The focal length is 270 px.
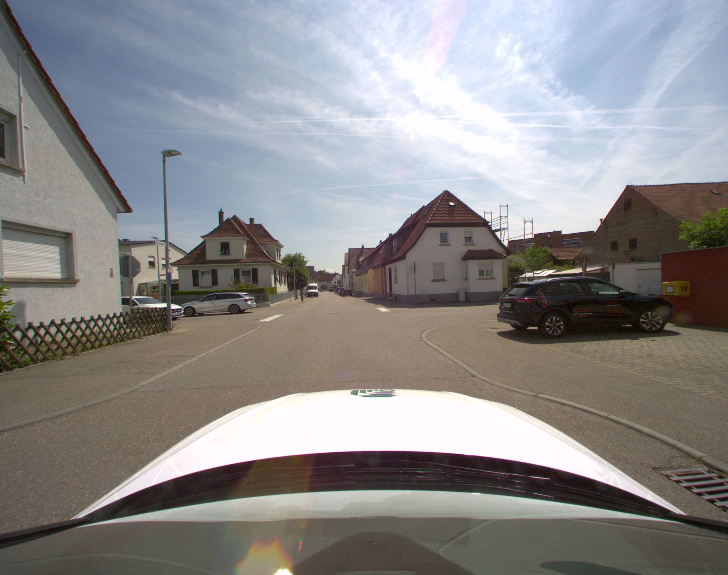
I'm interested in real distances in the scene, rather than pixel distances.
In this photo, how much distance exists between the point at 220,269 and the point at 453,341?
1067 inches

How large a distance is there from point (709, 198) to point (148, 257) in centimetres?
5550

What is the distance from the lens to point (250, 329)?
34.1 feet

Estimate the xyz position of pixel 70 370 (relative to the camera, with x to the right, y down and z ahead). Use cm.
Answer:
(-550, 154, 502)

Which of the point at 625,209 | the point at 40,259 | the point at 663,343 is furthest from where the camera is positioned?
the point at 625,209

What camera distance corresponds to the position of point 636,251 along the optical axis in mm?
25955

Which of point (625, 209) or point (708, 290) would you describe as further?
point (625, 209)

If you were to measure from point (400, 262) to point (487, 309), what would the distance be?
9.09 metres

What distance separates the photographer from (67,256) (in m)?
8.15

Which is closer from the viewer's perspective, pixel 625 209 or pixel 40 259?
pixel 40 259

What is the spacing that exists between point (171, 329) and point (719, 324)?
17221 mm

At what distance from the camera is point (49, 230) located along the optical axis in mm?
7519

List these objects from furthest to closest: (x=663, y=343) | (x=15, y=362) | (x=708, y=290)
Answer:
1. (x=708, y=290)
2. (x=663, y=343)
3. (x=15, y=362)

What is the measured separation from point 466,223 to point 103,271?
21.5 meters

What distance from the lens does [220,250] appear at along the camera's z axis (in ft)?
91.2

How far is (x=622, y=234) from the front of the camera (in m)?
27.2

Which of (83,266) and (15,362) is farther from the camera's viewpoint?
(83,266)

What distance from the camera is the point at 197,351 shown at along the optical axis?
6596 mm

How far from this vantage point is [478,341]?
7286 mm

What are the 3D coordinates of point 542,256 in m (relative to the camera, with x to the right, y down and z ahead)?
(22.47, -3.74, 35.36)

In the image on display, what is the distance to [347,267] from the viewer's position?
261 ft

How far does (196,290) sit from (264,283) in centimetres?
664

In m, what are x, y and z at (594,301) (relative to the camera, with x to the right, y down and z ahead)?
(6.20, 0.44, 7.51)
